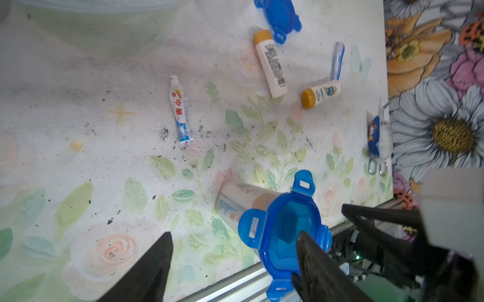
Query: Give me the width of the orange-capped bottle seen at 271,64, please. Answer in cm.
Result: 3.6 centimetres
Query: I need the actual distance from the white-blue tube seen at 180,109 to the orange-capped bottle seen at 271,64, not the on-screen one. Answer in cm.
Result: 19.2 centimetres
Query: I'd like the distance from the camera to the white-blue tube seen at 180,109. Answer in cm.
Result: 25.4 centimetres
